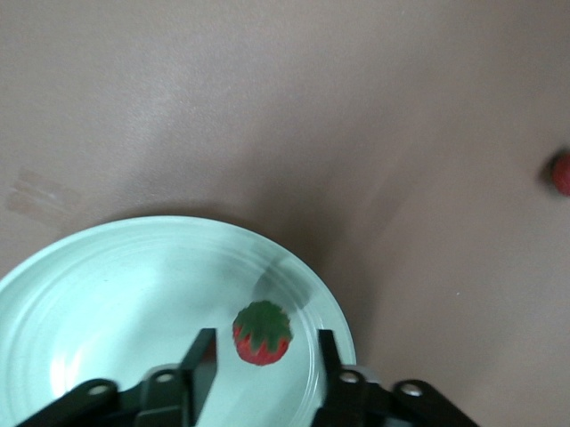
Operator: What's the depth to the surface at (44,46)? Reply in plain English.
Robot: Looks like 16.3 cm.
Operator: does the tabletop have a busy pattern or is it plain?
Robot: it's mostly plain, in a dull brownish-grey tone.
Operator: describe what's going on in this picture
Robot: a black gripper is reaching in from the bottom, over a pale mint dish with a strawberry on it. the dish sits on a plain brownish-grey surface, and part of a small red object shows at the right edge.
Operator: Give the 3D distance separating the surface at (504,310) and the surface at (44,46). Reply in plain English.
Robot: roughly 31.0 cm
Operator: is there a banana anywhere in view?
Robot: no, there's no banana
